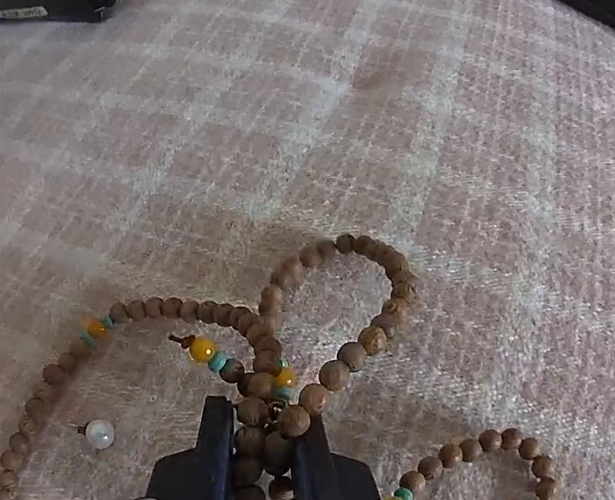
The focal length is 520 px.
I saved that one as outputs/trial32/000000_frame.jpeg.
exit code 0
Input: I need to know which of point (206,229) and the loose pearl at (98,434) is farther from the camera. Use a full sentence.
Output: Of point (206,229) and the loose pearl at (98,434), the one sitting further away is point (206,229).
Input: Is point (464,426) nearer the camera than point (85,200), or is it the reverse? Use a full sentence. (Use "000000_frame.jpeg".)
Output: Between point (464,426) and point (85,200), the one that comes first in depth is point (464,426).
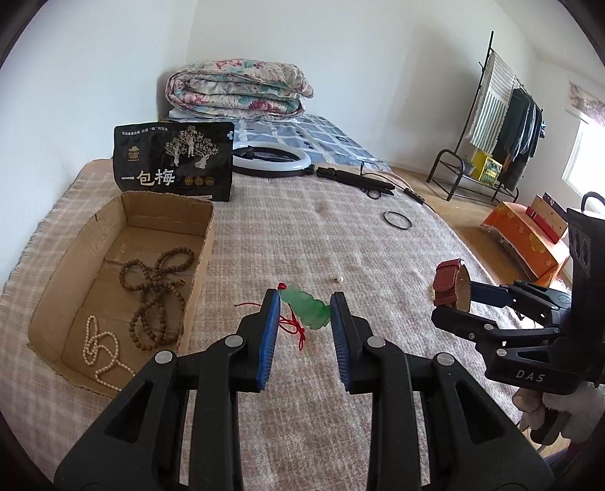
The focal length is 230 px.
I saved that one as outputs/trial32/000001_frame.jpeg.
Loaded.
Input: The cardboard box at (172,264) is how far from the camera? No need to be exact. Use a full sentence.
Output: The distance from the camera to the cardboard box at (172,264) is 10 inches.
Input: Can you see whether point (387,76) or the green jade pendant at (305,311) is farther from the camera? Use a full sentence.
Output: Between the green jade pendant at (305,311) and point (387,76), the one that lies farther from the camera is point (387,76).
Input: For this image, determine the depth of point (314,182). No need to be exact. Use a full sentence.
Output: From where the picture was taken, point (314,182) is about 22 inches away.
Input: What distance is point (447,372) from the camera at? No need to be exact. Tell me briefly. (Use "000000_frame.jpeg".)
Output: The distance from the camera to point (447,372) is 6 inches.
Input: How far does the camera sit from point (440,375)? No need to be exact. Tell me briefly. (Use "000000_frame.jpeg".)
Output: The distance from the camera to point (440,375) is 6 inches.
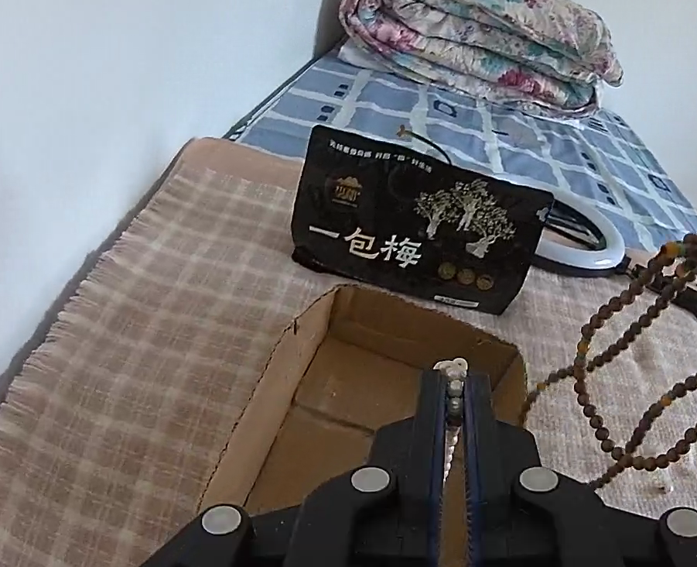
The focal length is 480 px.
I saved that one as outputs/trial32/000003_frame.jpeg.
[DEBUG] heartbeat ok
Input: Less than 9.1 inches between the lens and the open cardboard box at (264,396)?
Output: No
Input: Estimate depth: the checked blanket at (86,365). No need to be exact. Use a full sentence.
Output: Judging by eye, the checked blanket at (86,365) is 14 inches from the camera.
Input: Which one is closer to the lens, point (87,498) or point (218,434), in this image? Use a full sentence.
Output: Looking at point (87,498) and point (218,434), what sits nearer the lens is point (87,498).
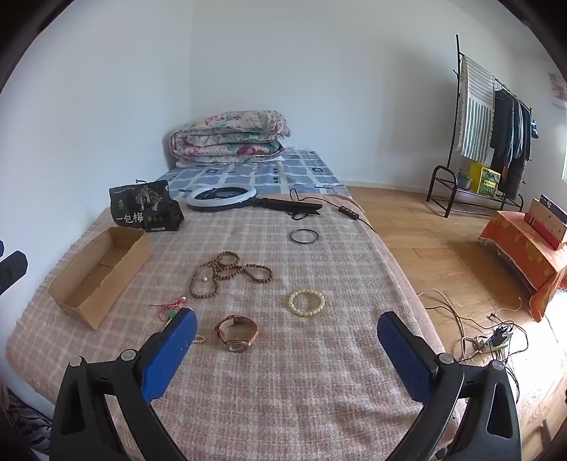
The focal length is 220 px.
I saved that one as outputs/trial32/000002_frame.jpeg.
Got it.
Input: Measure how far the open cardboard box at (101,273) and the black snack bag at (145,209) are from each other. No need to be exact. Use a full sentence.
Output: The 3D distance between the open cardboard box at (101,273) and the black snack bag at (145,209) comes to 9 inches.
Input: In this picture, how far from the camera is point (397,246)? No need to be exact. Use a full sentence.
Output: From where the picture was taken, point (397,246) is about 43 inches away.
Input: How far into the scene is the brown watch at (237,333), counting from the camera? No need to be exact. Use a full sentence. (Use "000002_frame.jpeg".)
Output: Seen from the camera, the brown watch at (237,333) lies at a depth of 12 inches.
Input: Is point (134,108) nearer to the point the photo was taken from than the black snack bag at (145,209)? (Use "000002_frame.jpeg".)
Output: No
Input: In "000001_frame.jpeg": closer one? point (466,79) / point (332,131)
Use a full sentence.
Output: Of point (466,79) and point (332,131), the shallower in depth is point (332,131).
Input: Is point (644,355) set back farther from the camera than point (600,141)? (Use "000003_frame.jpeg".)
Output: No
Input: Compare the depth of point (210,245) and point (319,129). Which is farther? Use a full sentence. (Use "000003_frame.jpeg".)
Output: Of point (210,245) and point (319,129), the more remote from the camera is point (210,245).
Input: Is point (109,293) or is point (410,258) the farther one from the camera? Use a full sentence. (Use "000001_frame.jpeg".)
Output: Of the two, point (109,293) and point (410,258), the farther is point (410,258).
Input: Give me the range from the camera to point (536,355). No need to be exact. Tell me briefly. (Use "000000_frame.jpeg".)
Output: The image puts point (536,355) at a depth of 6 inches.
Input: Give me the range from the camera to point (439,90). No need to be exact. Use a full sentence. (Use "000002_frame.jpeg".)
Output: From where the picture was taken, point (439,90) is about 49 inches away.
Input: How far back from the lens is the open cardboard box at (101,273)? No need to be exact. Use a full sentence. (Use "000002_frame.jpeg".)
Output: The estimated depth of the open cardboard box at (101,273) from the camera is 15 inches.
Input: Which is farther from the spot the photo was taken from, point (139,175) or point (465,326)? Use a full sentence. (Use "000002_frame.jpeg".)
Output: Of the two, point (139,175) and point (465,326), the farther is point (139,175).
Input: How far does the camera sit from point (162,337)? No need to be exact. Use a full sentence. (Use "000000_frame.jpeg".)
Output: Judging by eye, point (162,337) is 6 inches from the camera.
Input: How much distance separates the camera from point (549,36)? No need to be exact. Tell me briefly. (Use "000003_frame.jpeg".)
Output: The depth at point (549,36) is 38 inches.
